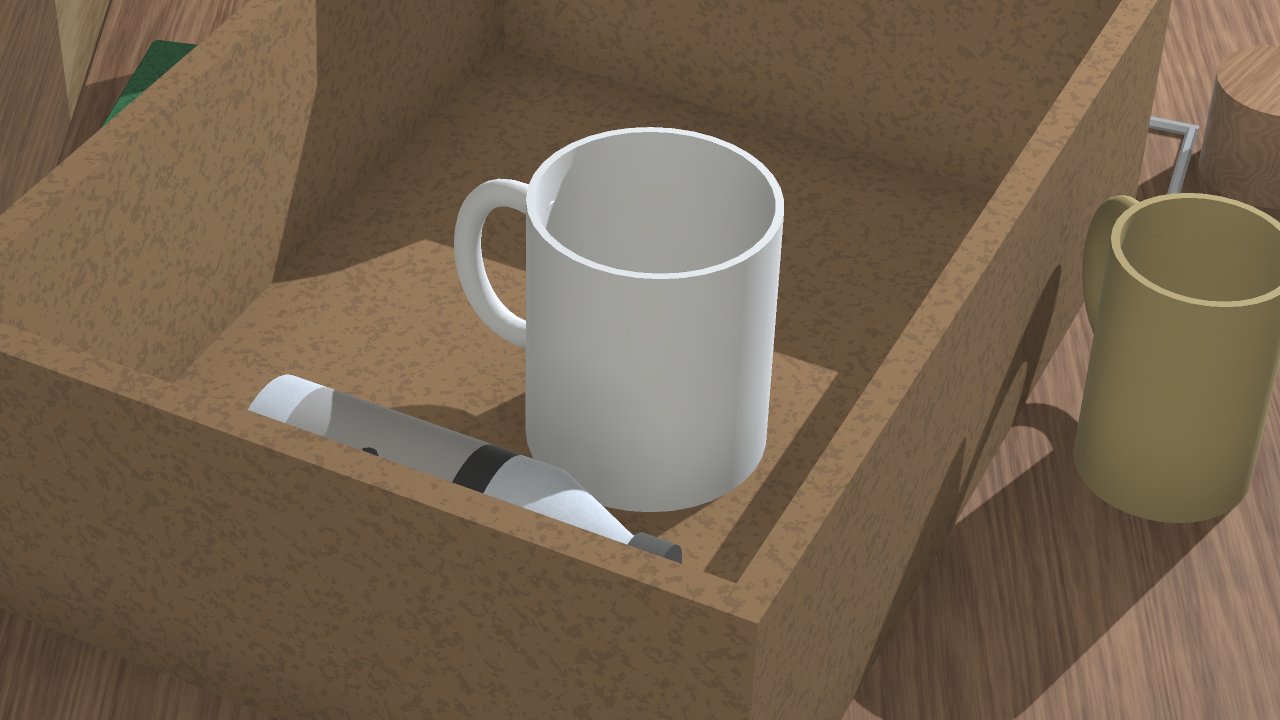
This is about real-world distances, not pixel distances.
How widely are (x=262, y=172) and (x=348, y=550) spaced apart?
0.819 ft

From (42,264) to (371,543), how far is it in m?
0.174

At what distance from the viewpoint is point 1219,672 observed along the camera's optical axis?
2.929ft

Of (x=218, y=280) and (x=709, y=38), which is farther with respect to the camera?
(x=709, y=38)

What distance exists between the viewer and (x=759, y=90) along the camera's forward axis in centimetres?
112.5

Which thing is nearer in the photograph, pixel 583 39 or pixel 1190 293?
pixel 1190 293

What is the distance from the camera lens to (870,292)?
104.5 centimetres

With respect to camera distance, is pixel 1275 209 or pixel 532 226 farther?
pixel 1275 209

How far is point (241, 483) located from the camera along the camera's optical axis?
80.2cm

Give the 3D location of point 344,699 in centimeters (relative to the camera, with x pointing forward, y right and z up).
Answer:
(84.2, -9.4, -10.8)

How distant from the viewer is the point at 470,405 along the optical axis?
3.230 ft

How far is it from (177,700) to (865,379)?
0.293 m

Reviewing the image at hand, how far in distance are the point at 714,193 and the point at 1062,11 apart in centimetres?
18.0

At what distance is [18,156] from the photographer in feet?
6.673

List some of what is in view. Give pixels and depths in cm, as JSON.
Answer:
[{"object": "mug", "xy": [1178, 353], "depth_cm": 90.2}]

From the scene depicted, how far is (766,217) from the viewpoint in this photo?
3.048 ft

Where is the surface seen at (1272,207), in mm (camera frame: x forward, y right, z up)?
(1102, 264, 64)

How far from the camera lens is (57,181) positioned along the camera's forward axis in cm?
88.8
